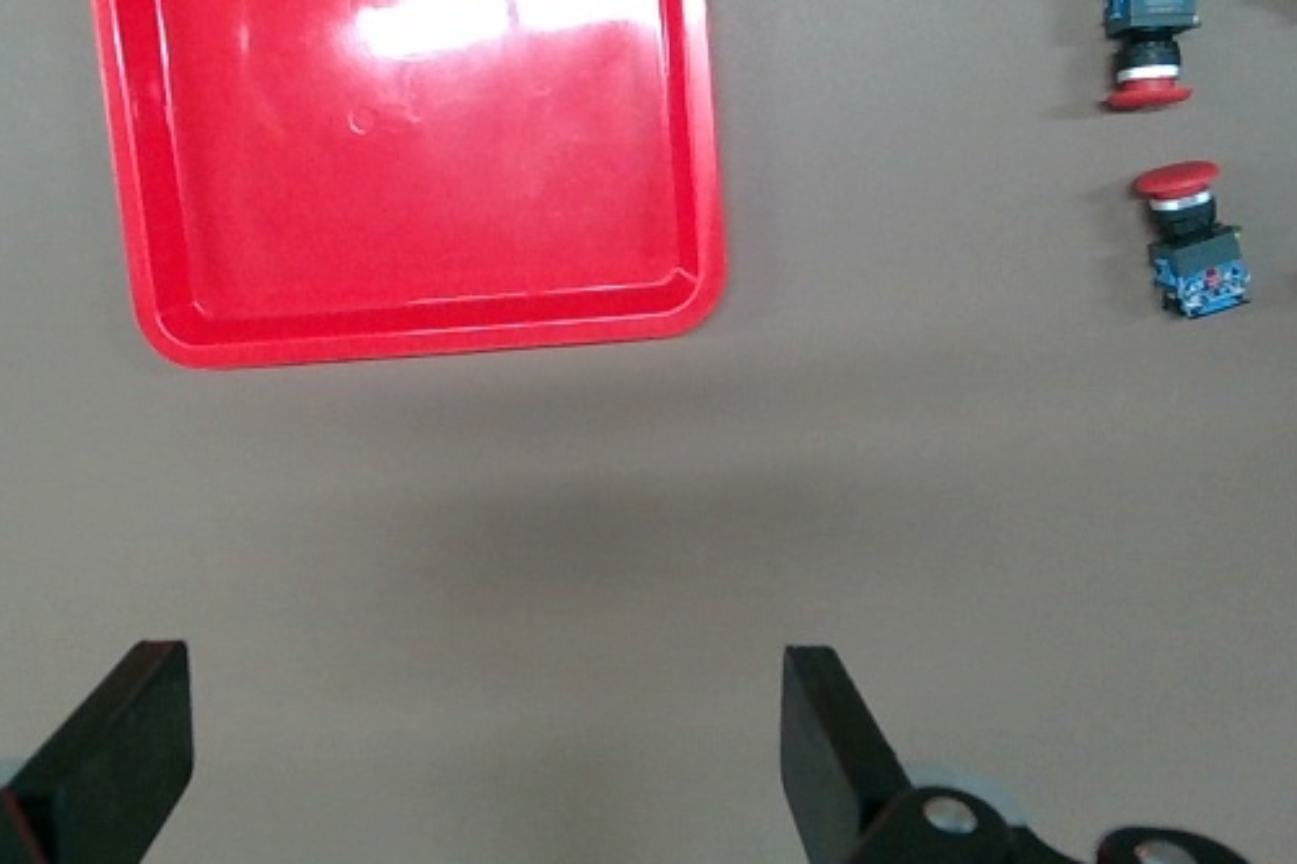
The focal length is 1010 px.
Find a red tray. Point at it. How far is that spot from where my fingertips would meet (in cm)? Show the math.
Where the fingertips would meet: pixel (489, 666), depth ≈ 16.4 cm
Red tray: pixel (408, 86), depth ≈ 56.8 cm
Forward = object depth - fingertip depth = 56.8 - 16.4 = 40.4 cm
Right of the fingertips ≈ -7.1 cm
Down from the fingertips ≈ -17.5 cm
Total distance = sqrt(forward^2 + right^2 + down^2) = sqrt(40.4^2 + (-7.1)^2 + (-17.5)^2) = 44.6 cm
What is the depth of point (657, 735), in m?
0.61
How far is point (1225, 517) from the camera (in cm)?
56.7
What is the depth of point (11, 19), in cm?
58.2
